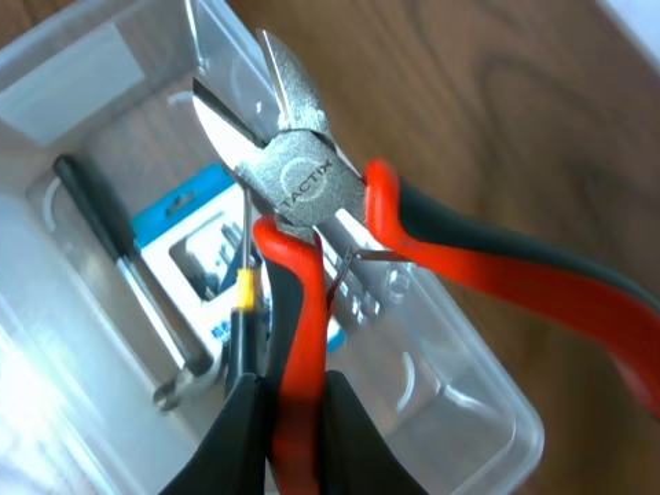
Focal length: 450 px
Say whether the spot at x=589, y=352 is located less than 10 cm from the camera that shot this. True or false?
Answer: false
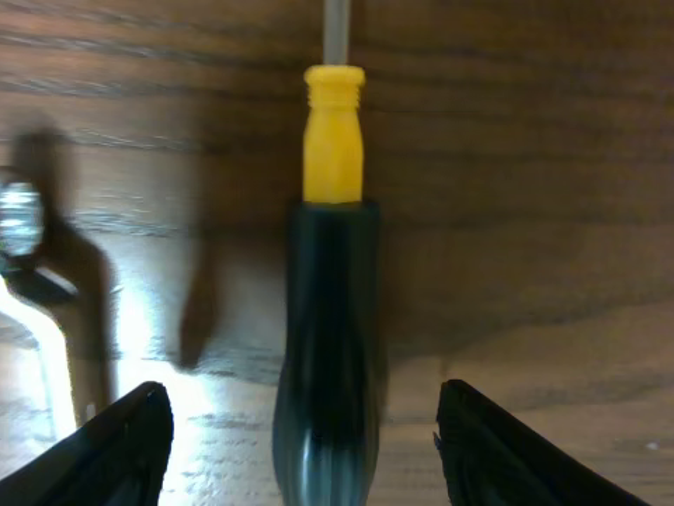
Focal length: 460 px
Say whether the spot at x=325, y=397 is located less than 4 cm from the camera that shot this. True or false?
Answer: false
